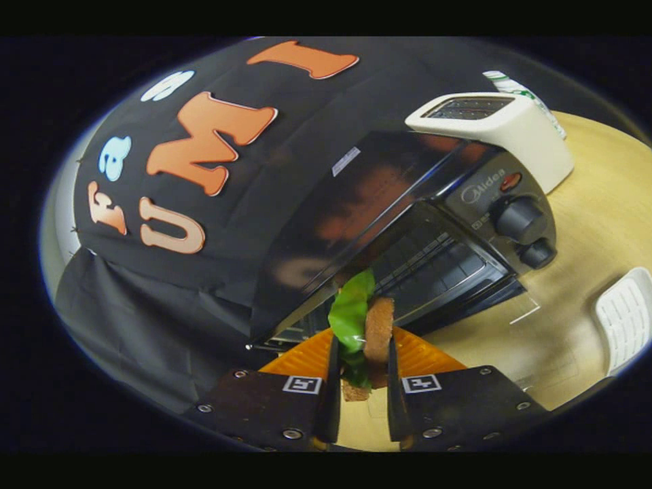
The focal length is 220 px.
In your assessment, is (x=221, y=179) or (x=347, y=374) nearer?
(x=347, y=374)

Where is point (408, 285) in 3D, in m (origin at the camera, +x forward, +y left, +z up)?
(0.254, -0.100, -0.058)

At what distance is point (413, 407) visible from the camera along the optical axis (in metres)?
0.049

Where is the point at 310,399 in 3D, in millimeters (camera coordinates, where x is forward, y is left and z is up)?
(60, 9, -61)

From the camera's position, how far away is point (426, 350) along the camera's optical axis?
9.4 centimetres

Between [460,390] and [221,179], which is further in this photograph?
[221,179]

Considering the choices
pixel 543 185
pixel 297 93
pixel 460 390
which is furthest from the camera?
pixel 297 93

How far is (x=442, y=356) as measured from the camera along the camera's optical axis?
0.281ft

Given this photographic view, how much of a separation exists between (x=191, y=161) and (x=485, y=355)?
2.221 ft

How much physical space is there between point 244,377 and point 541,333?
0.231 metres

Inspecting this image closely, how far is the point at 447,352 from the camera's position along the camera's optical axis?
0.196 m

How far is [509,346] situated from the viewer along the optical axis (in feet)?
0.446

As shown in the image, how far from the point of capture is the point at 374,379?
109 millimetres

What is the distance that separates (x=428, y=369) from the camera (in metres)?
0.077

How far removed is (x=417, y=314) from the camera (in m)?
0.229

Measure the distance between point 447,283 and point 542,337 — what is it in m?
0.128

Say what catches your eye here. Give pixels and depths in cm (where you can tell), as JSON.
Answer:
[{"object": "orange plate", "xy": [426, 357], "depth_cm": 8.8}, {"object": "black toaster oven", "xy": [412, 223]}]

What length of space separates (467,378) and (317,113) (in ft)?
1.690
